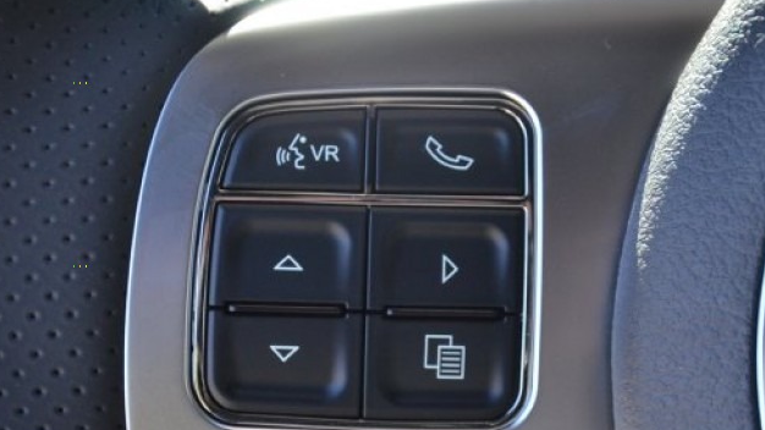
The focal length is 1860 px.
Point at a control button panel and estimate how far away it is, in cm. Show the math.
Location: (369, 265)
Opposite edges: (199, 398), (535, 136)
Apparent size = sqrt((535 - 199)^2 + (398 - 136)^2) = 426 px
Real size: about 6.7 cm
Depth = focal length * real size / apparent size = 1860 * 6.7 / 426 = 29.3 cm
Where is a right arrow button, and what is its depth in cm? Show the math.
Location: (447, 258)
Opposite edges: (370, 258), (522, 258)
Apparent size = 522 - 370 = 152 px
Real size: about 2.4 cm
Depth = focal length * real size / apparent size = 1860 * 2.4 / 152 = 29.4 cm
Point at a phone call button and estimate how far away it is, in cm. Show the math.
Location: (450, 152)
Opposite edges: (378, 148), (523, 155)
Apparent size = sqrt((523 - 378)^2 + (155 - 148)^2) = 145 px
Real size: about 2.3 cm
Depth = focal length * real size / apparent size = 1860 * 2.3 / 145 = 29.5 cm
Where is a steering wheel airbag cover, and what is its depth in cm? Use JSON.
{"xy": [720, 291], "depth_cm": 26.5}
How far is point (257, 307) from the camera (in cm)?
29.2
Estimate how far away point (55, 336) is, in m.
0.294
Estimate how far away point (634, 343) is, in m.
0.273
